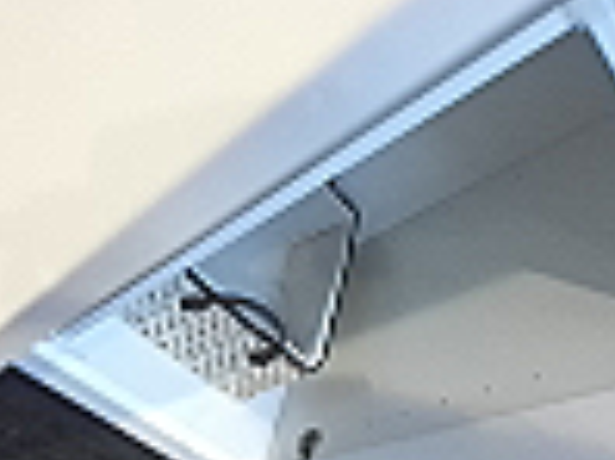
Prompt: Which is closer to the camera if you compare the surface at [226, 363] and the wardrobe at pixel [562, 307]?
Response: The wardrobe at pixel [562, 307], by the look of it.

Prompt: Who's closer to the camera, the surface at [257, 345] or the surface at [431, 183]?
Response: The surface at [257, 345], I think.

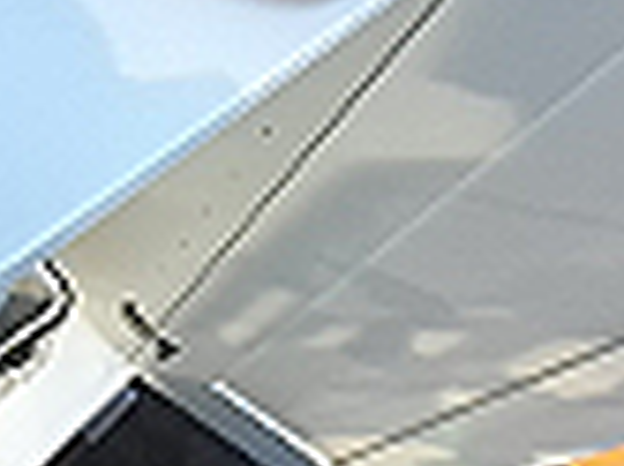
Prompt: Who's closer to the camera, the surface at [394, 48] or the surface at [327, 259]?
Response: The surface at [394, 48], I think.

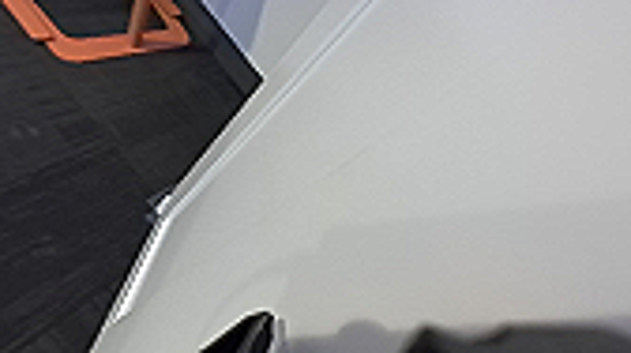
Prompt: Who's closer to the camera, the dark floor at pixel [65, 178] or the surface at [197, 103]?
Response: The dark floor at pixel [65, 178], I think.

